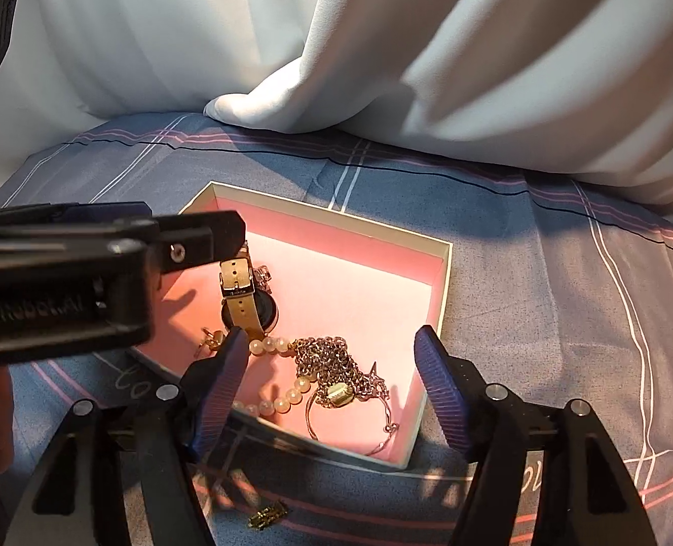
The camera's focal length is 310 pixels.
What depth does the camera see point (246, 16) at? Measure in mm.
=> Approximately 273 mm
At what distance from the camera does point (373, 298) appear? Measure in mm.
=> Approximately 228 mm
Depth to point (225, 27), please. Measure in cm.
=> Approximately 27.5 cm
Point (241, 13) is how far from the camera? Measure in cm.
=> Approximately 26.8 cm
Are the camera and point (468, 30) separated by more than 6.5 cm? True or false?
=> True
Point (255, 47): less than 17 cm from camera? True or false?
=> False
